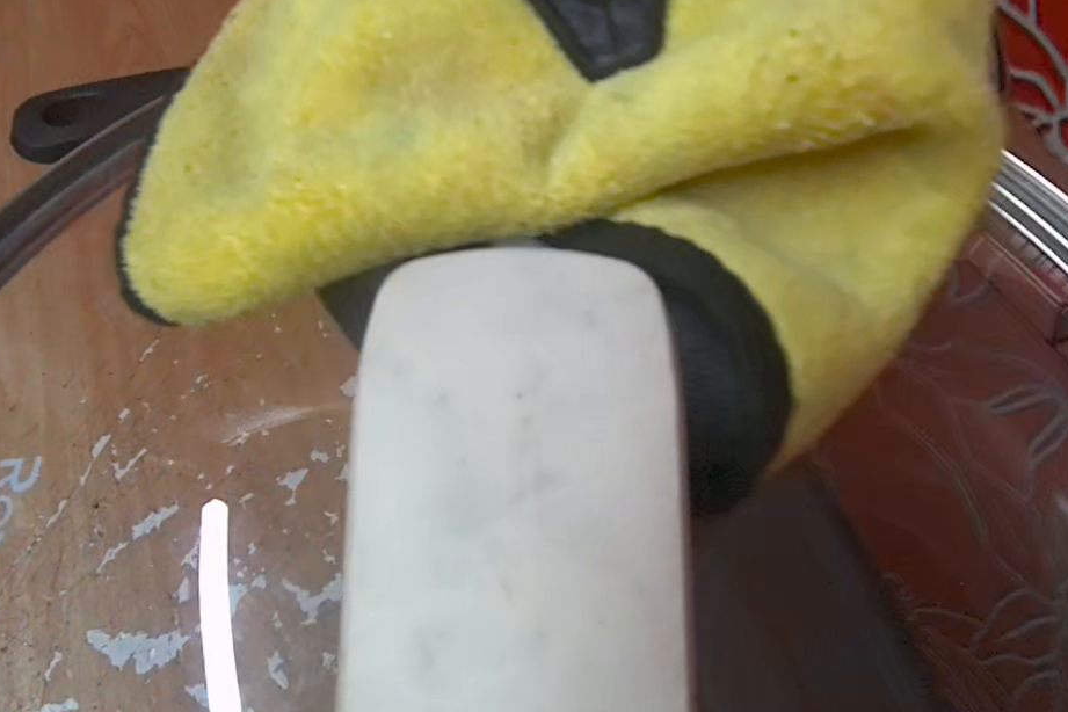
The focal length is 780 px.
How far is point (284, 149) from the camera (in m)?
0.137
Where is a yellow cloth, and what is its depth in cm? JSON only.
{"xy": [384, 120], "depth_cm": 13.4}
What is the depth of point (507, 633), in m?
0.082
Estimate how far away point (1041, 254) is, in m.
0.196
